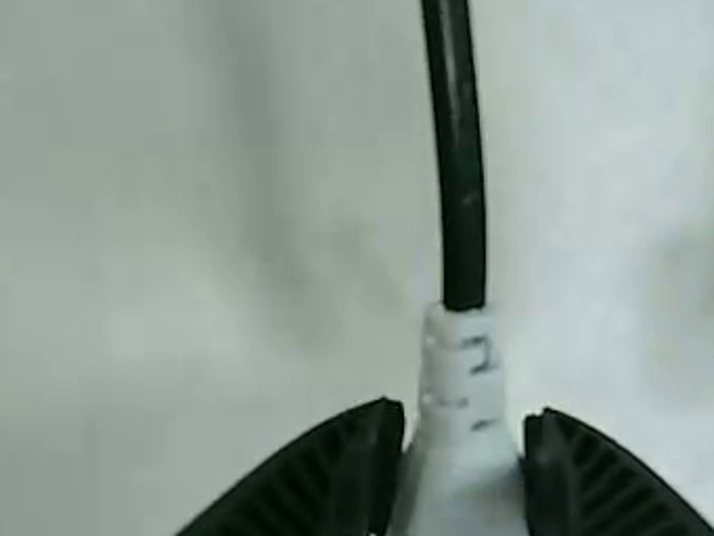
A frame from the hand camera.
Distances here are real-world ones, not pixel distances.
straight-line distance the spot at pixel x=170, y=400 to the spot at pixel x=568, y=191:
7 cm.
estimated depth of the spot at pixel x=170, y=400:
15 cm.
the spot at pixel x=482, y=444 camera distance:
12 cm.
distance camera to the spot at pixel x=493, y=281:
14 cm.
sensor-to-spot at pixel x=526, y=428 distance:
13 cm.
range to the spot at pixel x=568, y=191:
13 cm.
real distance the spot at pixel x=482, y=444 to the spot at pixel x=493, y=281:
3 cm.
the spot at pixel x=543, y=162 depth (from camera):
13 cm.
